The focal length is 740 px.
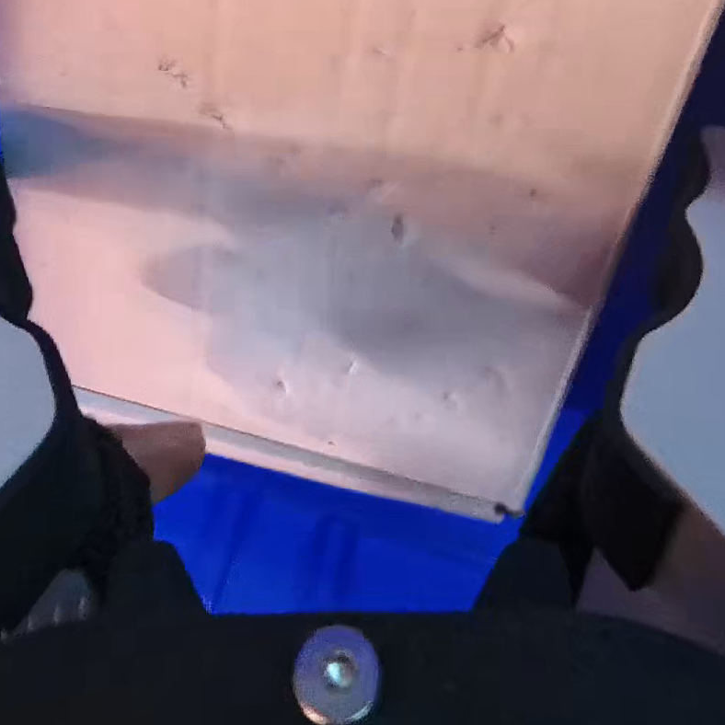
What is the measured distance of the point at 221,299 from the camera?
12.7cm

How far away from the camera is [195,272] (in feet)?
0.406

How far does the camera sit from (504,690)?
0.056 metres

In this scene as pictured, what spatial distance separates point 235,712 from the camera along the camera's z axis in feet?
0.181

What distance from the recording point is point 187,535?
167mm

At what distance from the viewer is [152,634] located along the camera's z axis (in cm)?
5.8

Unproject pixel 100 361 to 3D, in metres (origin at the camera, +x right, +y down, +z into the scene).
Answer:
(-0.048, -0.002, 0.139)

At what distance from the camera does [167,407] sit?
0.475 ft

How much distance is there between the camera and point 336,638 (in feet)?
0.191

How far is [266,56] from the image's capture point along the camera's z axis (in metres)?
0.097
